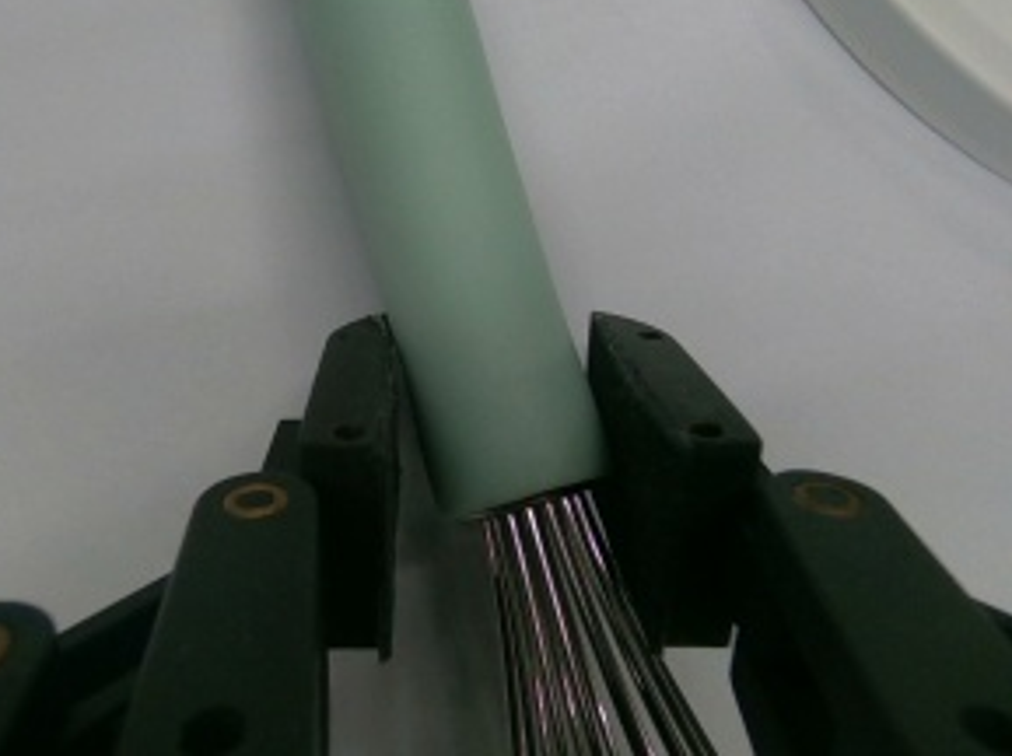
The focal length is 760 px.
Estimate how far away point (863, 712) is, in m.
0.050
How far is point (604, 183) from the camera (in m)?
0.124
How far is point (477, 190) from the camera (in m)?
0.087
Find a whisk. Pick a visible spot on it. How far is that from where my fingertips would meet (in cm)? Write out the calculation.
Where the fingertips would meet: at (478, 386), depth ≈ 11.4 cm
Whisk: at (502, 404), depth ≈ 8.4 cm
Forward = object depth − fingertip depth = 8.4 − 11.4 = -3.0 cm
Right of the fingertips ≈ 0.0 cm
Down from the fingertips ≈ 0.0 cm
Distance = √(forward² + right² + down²) = √((-3.0)² + 0.0² + 0.0²) = 3.0 cm
